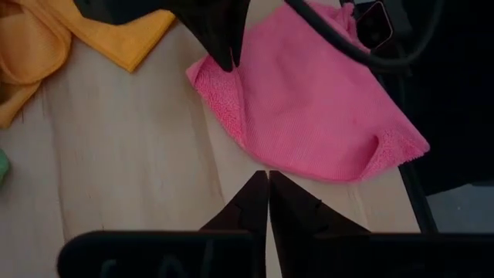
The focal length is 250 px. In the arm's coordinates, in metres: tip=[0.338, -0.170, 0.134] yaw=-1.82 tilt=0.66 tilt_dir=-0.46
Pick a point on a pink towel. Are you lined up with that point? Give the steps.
Pink towel: pixel (304, 108)
Where the gripper would land if lowered straight down: (237, 202)
Offset right in the image ≈ 0.070 m
Offset up in the image ≈ 0.098 m
Image right, in the arm's axes = (cos(yaw), sin(yaw)) = (cos(-1.82), sin(-1.82)) = (-0.247, -0.969)
Image up, in the arm's axes = (-sin(yaw), cos(yaw)) = (0.969, -0.247)
Move = offset right · image right + offset up · image up = 0.070 · (-0.247, -0.969) + 0.098 · (0.969, -0.247) = (0.078, -0.092) m
Goal = tip + move = (0.338, -0.170) + (0.078, -0.092) = (0.416, -0.262) m
Length of the move = √(0.078² + (-0.092)²) = 0.121 m
Lined up (within 0.02 m)? 0.121 ≥ 0.02, so no
